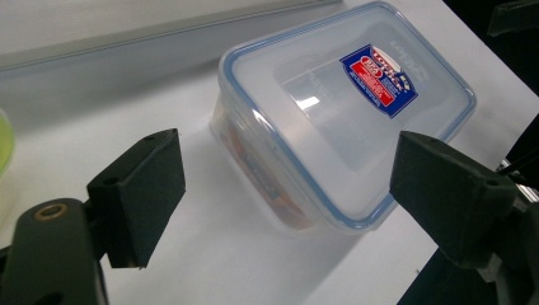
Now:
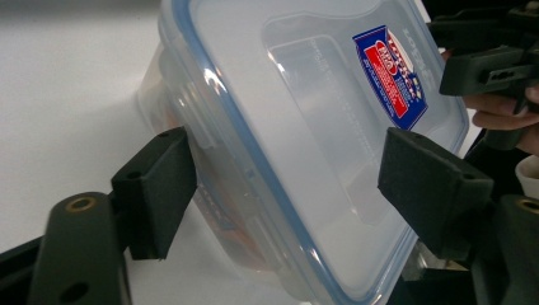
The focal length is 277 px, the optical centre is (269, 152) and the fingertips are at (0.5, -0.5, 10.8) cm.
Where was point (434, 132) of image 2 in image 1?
[429, 112]
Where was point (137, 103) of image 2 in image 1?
[211, 129]
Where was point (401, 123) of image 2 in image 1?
[387, 110]
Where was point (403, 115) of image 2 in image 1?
[390, 103]
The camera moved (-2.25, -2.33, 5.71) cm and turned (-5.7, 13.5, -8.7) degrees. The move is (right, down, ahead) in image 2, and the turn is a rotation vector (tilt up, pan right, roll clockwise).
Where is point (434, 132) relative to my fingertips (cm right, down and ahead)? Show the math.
In image 1: (429, 112)
Lens distortion: small
With the camera's turn undone = (429, 112) rotated by (5.7, -13.5, 8.7) degrees = (359, 107)
Parallax in x = 359 - 434 = -75 px
Pixels from centre = 359 - 269 = 90 px
Depth = (focal length × move right - pixels from centre × move ahead) / parallax = (277 × (-2.25) - 90 × 5.71) / (-75) = (-623.25 - 513.9) / (-75) = -1137.15 / (-75) = 15.2 cm
Right of the camera = (x - centre x) × depth / focal length = (434 - 269) × 15.2 / 277 = 9.1 cm
Down from the camera = (y - centre y) × depth / focal length = (132 - 152) × 15.2 / 277 = -1.1 cm
Offset = (right, down, depth) - fingertips = (9.1, -1.1, 15.2) - (0.5, -0.5, 10.8) = (8.6, -0.6, 4.4) cm
Would the fingertips close on that exact spot? no
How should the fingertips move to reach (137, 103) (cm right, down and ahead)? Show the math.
In image 1: (211, 129)
Lens distortion: small
With the camera's turn undone = (211, 129) rotated by (5.7, -13.5, 8.7) degrees = (144, 83)
Parallax in y = 83 - 103 = -20 px
Pixels from centre = 83 - 152 = -69 px
Depth = (focal length × move down - pixels from centre × move ahead) / parallax = (277 × (-2.33) - (-69) × 5.71) / (-20) = (-645.41 - (-393.99)) / (-20) = -251.42 / (-20) = 12.6 cm
Right of the camera = (x - centre x) × depth / focal length = (137 - 269) × 12.6 / 277 = -6.0 cm
Down from the camera = (y - centre y) × depth / focal length = (103 - 152) × 12.6 / 277 = -2.2 cm
Offset = (right, down, depth) - fingertips = (-6.0, -2.2, 12.6) - (0.5, -0.5, 10.8) = (-6.5, -1.7, 1.8) cm
Would the fingertips close on that exact spot? no
